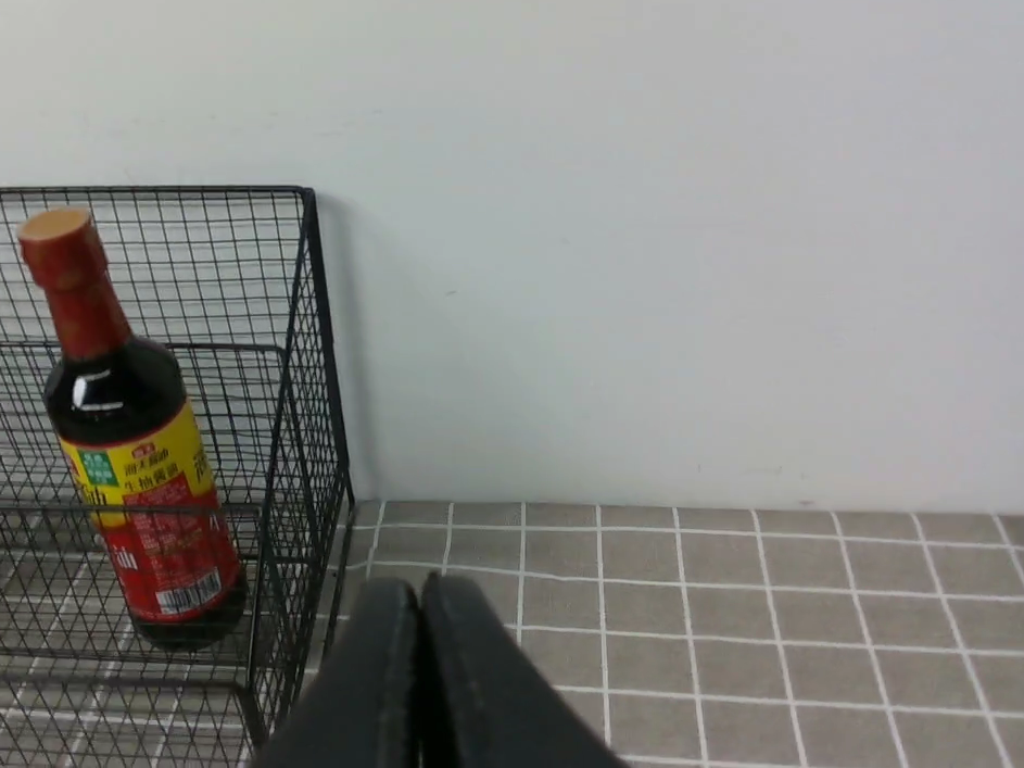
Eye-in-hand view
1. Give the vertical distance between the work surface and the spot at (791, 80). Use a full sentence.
Measured up from the work surface, the spot at (791, 80) is at 285 mm.
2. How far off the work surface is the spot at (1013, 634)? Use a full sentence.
Relative to the work surface, the height of the spot at (1013, 634) is 0 mm.
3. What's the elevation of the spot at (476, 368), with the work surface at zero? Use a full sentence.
The spot at (476, 368) is 110 mm above the work surface.
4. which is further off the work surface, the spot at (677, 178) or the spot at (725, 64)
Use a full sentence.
Of the spot at (677, 178) and the spot at (725, 64), the spot at (725, 64) is higher.
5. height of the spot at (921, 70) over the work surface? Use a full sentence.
Measured up from the work surface, the spot at (921, 70) is at 288 mm.
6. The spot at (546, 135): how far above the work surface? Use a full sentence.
Measured up from the work surface, the spot at (546, 135) is at 262 mm.
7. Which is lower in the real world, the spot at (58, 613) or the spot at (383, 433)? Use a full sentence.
Of the spot at (58, 613) and the spot at (383, 433), the spot at (58, 613) is lower.
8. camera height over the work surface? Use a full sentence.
The lens's height over the work surface is 479 mm.
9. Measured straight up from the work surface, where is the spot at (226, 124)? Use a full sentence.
Measured up from the work surface, the spot at (226, 124) is at 272 mm.
